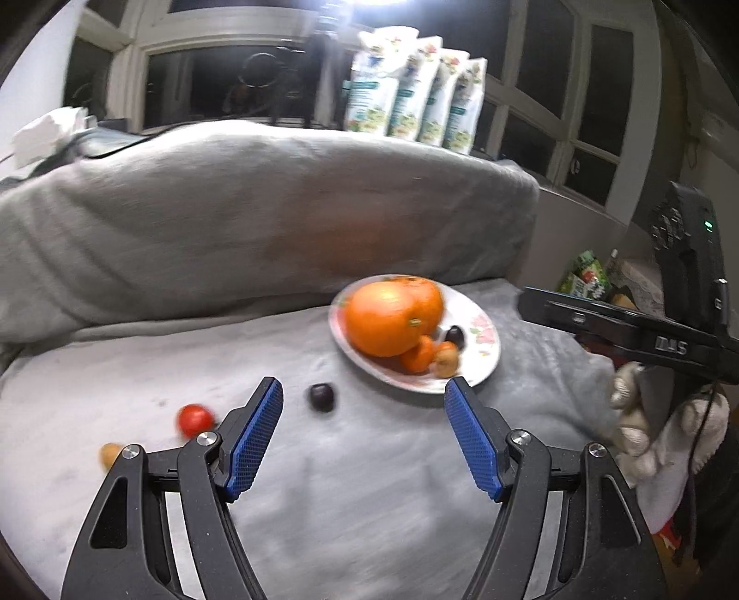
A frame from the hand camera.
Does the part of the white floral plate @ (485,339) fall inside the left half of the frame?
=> no
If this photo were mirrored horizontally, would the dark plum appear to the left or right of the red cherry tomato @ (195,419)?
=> left
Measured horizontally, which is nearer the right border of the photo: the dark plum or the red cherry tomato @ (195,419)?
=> the dark plum
